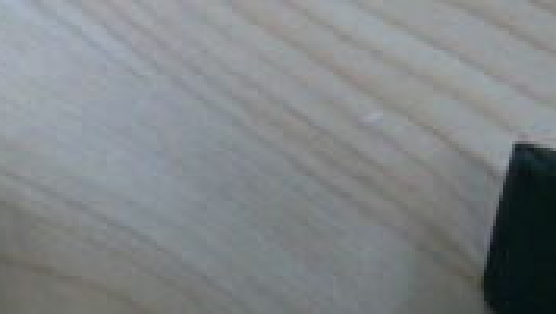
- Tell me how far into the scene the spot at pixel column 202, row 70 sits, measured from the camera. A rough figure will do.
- I'd estimate 12 cm.
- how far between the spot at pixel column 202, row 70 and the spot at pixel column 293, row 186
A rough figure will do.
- Roughly 3 cm.
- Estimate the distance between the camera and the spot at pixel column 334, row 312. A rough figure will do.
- Looks like 10 cm.
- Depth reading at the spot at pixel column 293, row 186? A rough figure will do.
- That's 11 cm.
